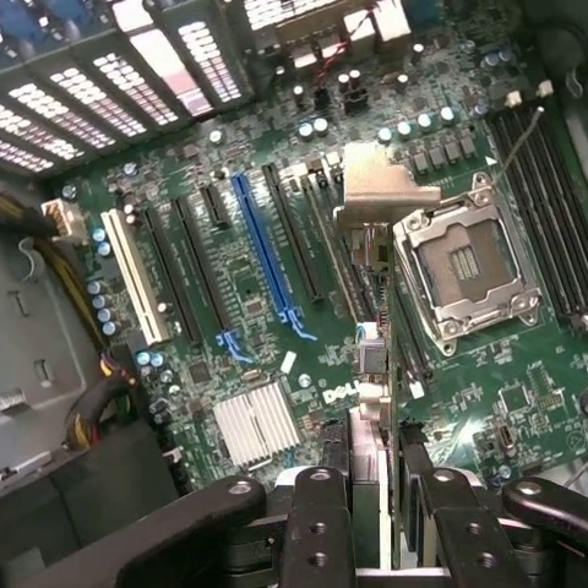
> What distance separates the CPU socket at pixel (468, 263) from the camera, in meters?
around 0.301 meters
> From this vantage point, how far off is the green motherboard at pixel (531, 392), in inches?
around 12.0 inches
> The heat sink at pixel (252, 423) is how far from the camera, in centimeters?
around 29.7 centimeters
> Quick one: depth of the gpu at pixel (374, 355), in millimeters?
around 149 millimeters
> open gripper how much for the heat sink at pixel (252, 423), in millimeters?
around 43 millimeters
